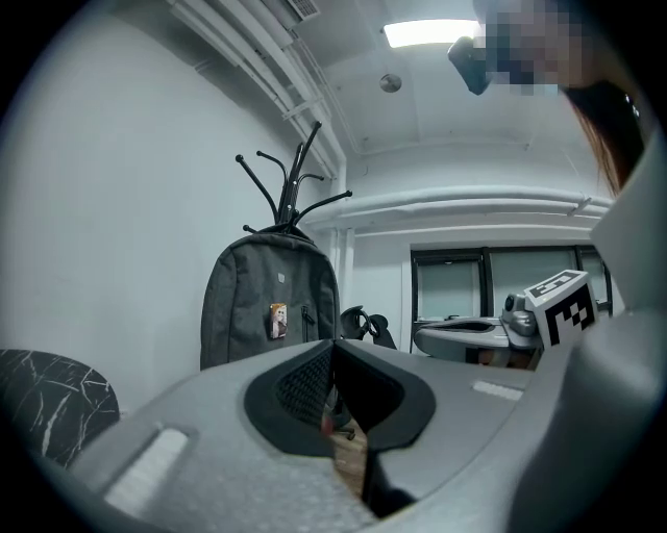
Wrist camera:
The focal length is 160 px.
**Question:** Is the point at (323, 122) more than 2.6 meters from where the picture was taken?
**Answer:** No

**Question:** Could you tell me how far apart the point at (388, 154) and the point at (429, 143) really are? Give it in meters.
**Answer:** 0.61 meters

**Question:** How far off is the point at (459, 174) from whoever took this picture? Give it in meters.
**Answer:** 1.38 meters

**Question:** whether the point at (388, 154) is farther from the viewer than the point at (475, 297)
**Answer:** Yes

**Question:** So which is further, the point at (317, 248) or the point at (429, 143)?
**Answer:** The point at (429, 143)

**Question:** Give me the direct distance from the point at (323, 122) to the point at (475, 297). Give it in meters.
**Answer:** 2.53 meters

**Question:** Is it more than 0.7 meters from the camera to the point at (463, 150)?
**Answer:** Yes

